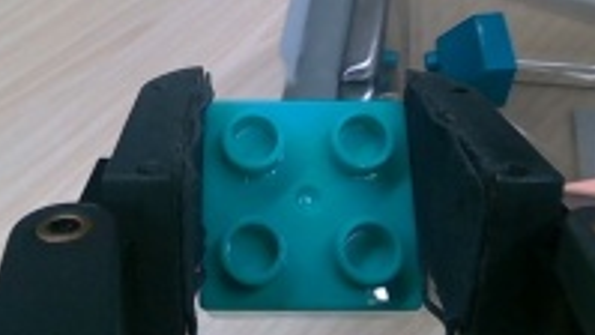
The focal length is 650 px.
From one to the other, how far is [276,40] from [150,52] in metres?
0.07

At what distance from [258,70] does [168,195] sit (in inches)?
10.60

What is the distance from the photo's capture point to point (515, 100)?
0.32 m

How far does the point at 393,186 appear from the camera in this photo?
101 mm

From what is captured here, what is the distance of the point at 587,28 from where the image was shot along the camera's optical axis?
335 millimetres

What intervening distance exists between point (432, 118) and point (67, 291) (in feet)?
0.18

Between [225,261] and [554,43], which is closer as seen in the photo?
[225,261]

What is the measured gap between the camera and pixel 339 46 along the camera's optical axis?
7.67 inches

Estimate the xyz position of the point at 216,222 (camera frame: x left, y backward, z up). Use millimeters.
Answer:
(12, -96, -8)

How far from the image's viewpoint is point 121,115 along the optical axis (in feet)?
1.09

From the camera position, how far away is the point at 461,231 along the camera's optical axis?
84 mm

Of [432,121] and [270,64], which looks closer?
[432,121]

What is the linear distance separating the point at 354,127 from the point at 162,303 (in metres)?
0.04

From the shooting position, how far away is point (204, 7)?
364 mm

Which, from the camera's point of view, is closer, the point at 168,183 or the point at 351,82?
the point at 168,183

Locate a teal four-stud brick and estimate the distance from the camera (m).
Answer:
(309,207), 0.099 m

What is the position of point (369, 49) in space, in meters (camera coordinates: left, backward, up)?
(-0.020, -0.180, 0.033)

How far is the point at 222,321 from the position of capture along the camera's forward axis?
279 millimetres
